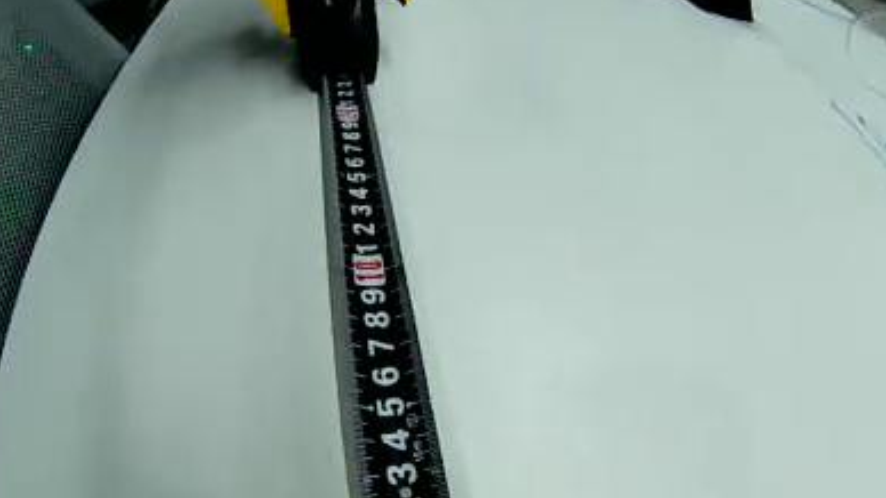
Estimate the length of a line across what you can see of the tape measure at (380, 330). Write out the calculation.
Physical size ~ 2.5 cm
Endpoints: (337, 340), (413, 324)
Size in the image = sqrt((413 - 337)**2 + (340 - 324)**2) = 78 px
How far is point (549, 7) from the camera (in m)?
0.292
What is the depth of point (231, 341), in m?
0.165
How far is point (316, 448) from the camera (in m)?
0.145
